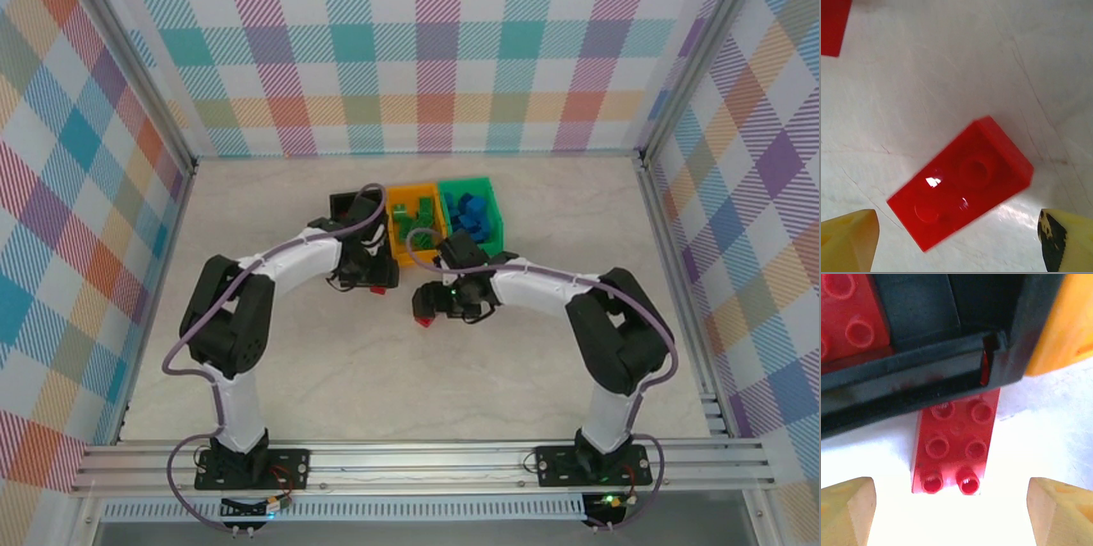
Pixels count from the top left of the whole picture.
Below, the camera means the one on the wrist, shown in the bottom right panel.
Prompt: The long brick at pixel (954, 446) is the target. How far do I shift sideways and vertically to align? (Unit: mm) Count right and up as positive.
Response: (1, 7)

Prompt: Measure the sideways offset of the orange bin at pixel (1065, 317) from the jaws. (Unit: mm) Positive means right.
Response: 29

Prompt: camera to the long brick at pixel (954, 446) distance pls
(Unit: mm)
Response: 105

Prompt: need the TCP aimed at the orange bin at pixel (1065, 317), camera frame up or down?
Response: up

